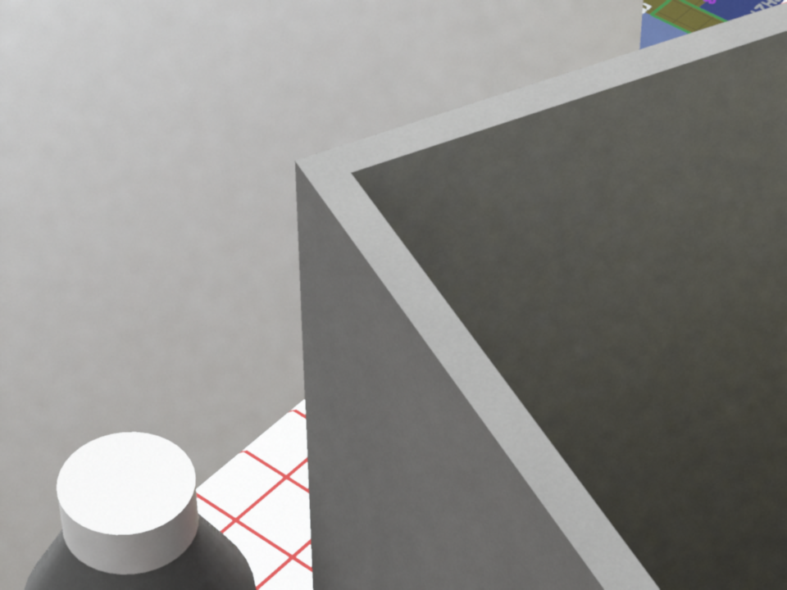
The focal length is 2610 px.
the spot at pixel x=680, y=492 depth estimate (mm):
616
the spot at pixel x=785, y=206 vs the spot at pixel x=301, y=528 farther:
spot at pixel x=301, y=528
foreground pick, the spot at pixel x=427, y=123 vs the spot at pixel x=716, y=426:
spot at pixel x=427, y=123
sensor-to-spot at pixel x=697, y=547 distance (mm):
635
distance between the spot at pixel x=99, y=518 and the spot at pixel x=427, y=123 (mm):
118
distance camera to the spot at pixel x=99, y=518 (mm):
559
